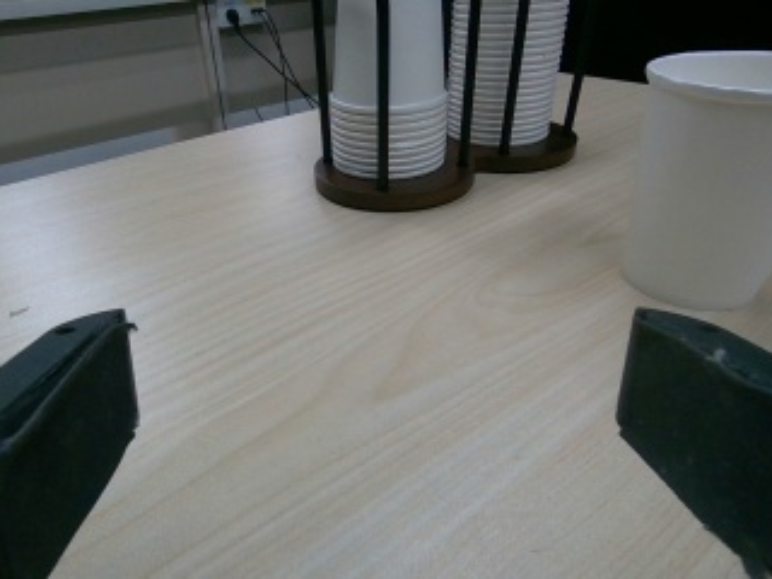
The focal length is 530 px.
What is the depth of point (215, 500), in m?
0.155
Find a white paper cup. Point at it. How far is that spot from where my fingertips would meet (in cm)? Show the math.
Where the fingertips would meet: pixel (380, 325), depth: about 11.4 cm
White paper cup: pixel (746, 114), depth: about 17.4 cm
Ahead = object depth - fingertip depth = 17.4 - 11.4 = 6.0 cm
Right of the fingertips: about 12.9 cm
Down from the fingertips: about -6.7 cm
Distance = sqrt(ahead^2 + right^2 + down^2) = sqrt(6.0^2 + 12.9^2 + (-6.7)^2) = 15.7 cm
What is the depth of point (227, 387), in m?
0.196
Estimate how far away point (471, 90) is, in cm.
31.7
